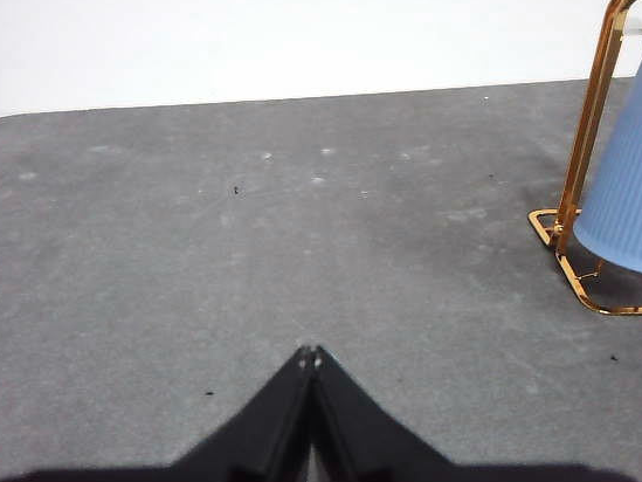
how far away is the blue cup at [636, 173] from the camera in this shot Approx. 27.9 cm.
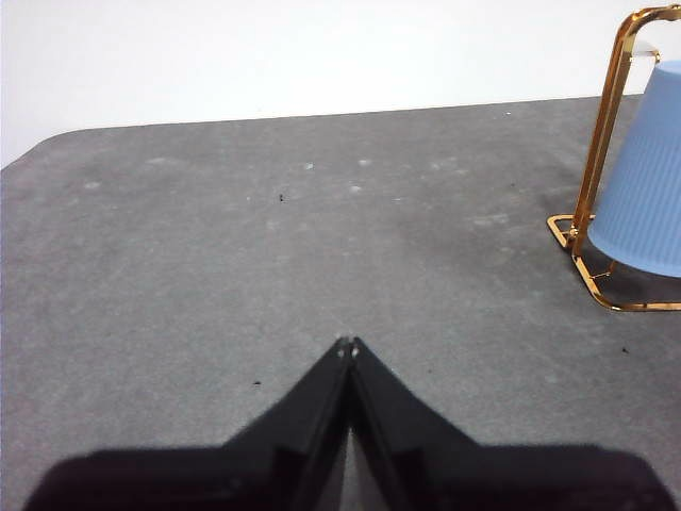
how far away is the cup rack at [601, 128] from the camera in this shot Approx. 32.8 cm.
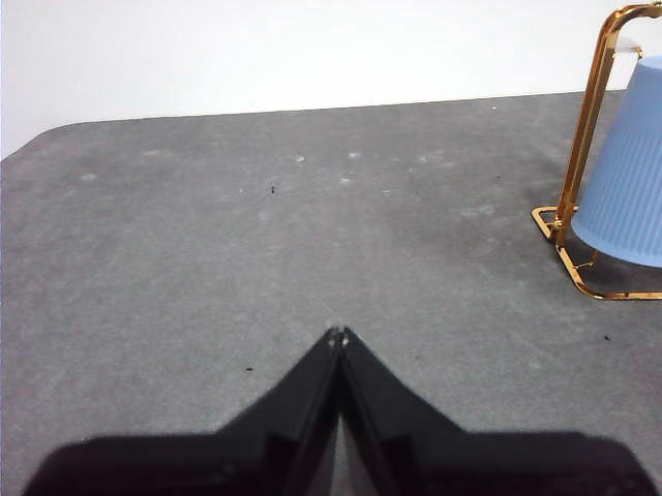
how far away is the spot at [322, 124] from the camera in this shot Approx. 65.0 cm.
